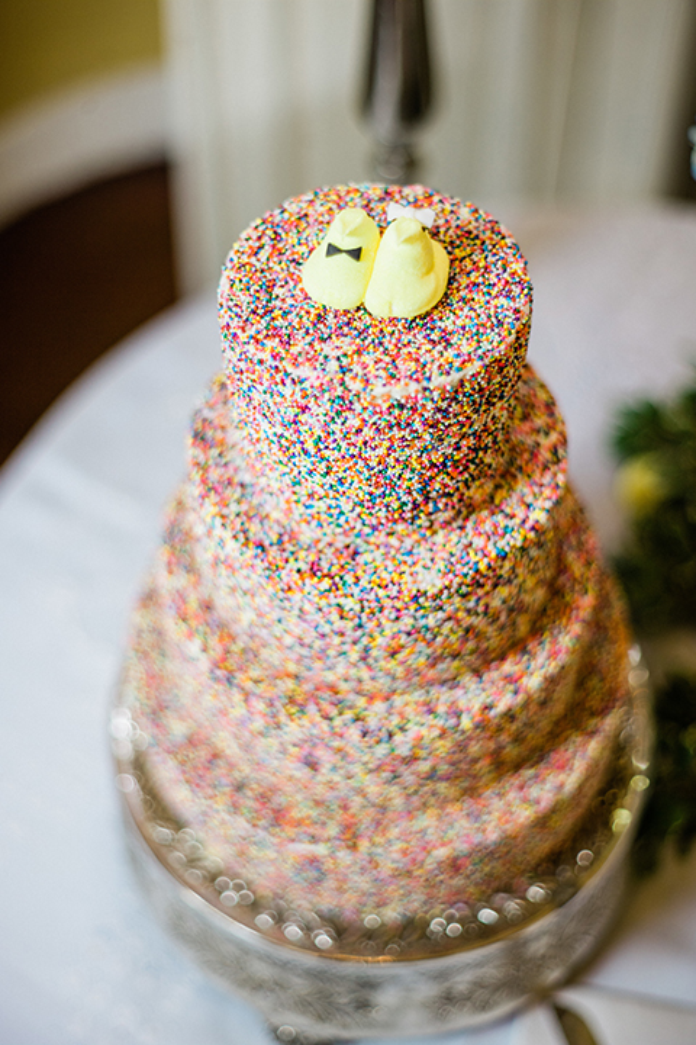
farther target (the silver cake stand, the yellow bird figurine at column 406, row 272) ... the silver cake stand
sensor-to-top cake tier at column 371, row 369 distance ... 78.8 cm
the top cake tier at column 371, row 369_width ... 15.7 cm
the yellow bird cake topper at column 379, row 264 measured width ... 7.4 cm
